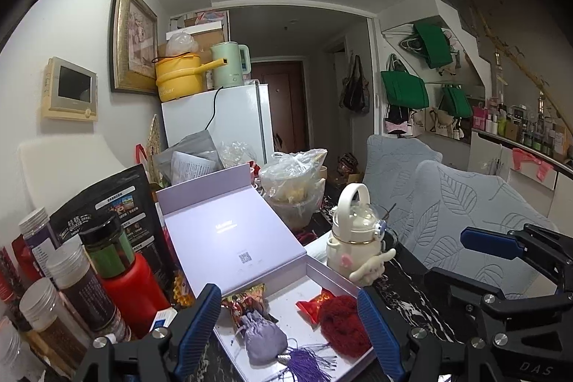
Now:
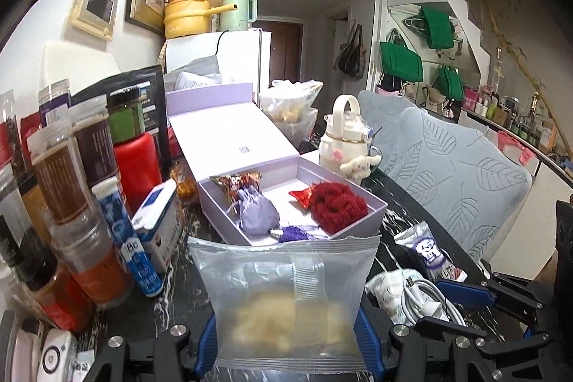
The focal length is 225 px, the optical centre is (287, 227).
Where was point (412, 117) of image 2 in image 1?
[428, 174]
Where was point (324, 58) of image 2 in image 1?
[328, 94]
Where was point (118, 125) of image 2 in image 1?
[106, 261]
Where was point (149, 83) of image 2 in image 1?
[134, 187]
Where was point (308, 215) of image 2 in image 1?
[318, 329]
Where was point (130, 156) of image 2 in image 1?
[126, 288]
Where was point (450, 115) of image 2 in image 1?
[461, 135]
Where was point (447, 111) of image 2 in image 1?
[457, 132]
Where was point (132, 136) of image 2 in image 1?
[123, 270]
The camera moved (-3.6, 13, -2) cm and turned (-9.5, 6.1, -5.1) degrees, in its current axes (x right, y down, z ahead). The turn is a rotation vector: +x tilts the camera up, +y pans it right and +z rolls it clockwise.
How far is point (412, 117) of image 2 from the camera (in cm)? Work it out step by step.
In image 1: (428, 174)
Lens distortion: too large to triangulate
Depth by eye ≈ 53.3 cm
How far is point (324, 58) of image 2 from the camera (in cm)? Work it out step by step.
In image 1: (328, 94)
Lens distortion: too large to triangulate
Depth by eye ≈ 252.9 cm
